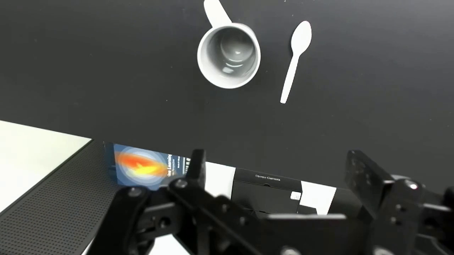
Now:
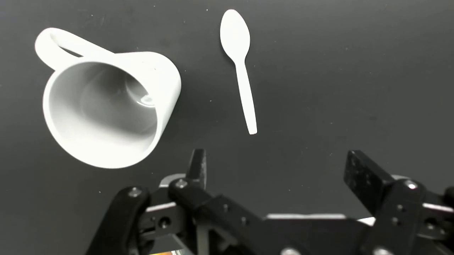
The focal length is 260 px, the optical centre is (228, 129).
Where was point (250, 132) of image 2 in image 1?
[281, 101]
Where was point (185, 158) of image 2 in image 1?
[233, 102]
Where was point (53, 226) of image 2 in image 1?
[123, 113]
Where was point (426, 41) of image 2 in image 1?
[410, 88]
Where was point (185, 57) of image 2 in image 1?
[265, 38]
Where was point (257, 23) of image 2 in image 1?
[318, 36]
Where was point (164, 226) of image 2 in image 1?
on the gripper
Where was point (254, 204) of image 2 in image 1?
[261, 150]
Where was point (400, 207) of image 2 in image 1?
on the gripper
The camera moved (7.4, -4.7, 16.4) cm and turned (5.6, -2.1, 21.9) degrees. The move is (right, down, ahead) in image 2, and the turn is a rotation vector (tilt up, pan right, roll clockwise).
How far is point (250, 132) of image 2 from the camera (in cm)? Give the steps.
Match in image 1: (281, 101)
Lens distortion: small
Without the rotation = (281, 101) rotated by (-5.6, 2.1, -21.9) degrees = (281, 106)
Shift in x = 281 − 250 = 31 px
Pixels from centre = 281 − 228 = 53 px
Depth = (focal length × move right − pixels from centre × move ahead) ÷ shift = (260 × 7.4 − 53 × 16.4) ÷ 31 = (1924 − 869.2) ÷ 31 = 1054.8 ÷ 31 = 34.0 cm
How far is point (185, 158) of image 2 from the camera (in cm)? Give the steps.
Match in image 1: (233, 102)
Lens distortion: small
Without the rotation = (233, 102) rotated by (-5.6, 2.1, -21.9) degrees = (237, 125)
Shift in x = 237 − 185 = 52 px
Pixels from centre = 237 − 228 = 9 px
Depth = (focal length × move right − pixels from centre × move ahead) ÷ shift = (260 × 7.4 − 9 × 16.4) ÷ 52 = (1924 − 147.6) ÷ 52 = 1776.4 ÷ 52 = 34.2 cm
